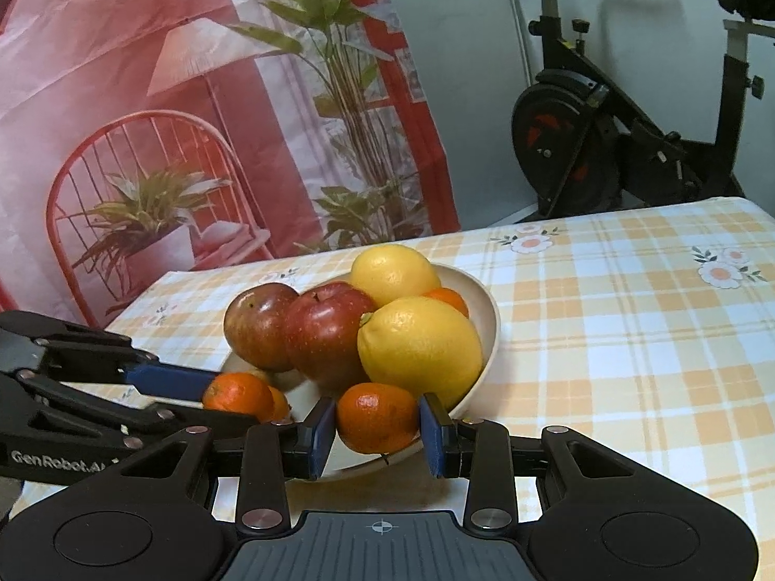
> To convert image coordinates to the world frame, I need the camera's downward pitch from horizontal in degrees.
29
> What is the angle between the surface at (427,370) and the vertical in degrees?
24
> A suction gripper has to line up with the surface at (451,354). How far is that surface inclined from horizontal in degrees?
60
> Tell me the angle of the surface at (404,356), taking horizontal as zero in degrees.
51
